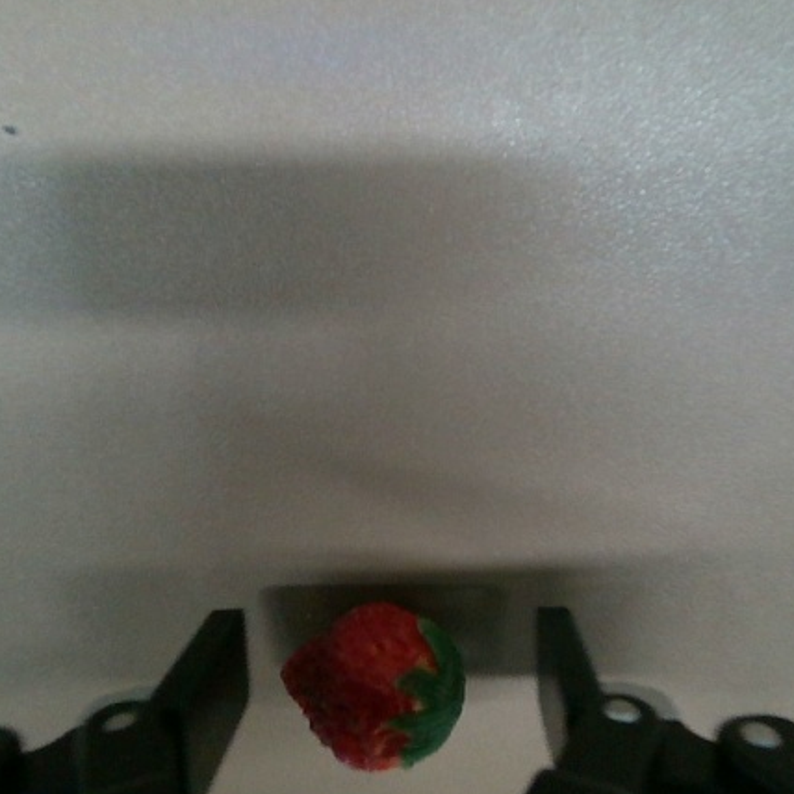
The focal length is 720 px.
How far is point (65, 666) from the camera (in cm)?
16.5
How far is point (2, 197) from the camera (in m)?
0.140
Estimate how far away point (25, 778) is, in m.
0.105
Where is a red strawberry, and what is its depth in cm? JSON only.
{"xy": [379, 683], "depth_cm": 13.5}
